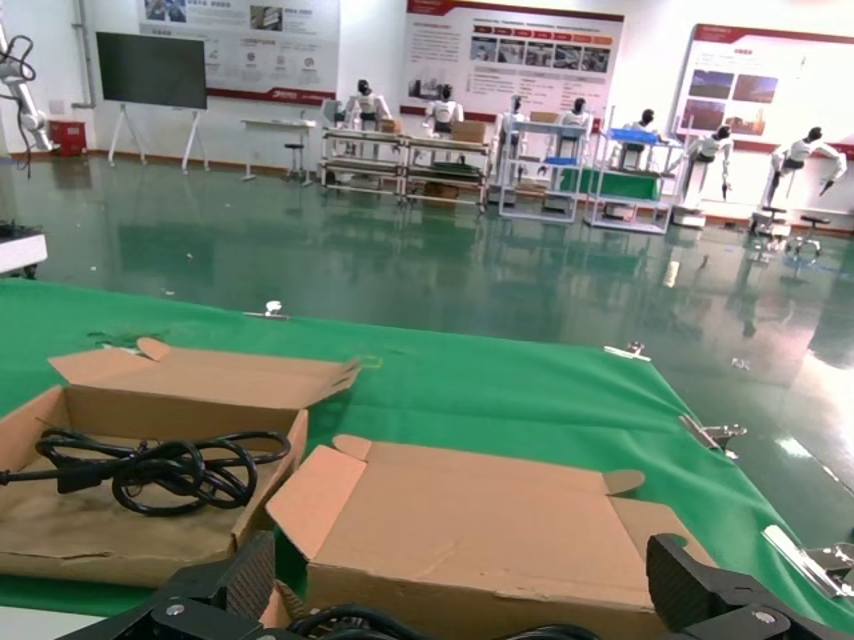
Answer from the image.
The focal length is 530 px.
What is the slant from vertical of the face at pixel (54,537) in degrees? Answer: 89 deg
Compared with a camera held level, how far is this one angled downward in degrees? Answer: 19 deg
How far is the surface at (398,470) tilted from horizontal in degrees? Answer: 11 deg
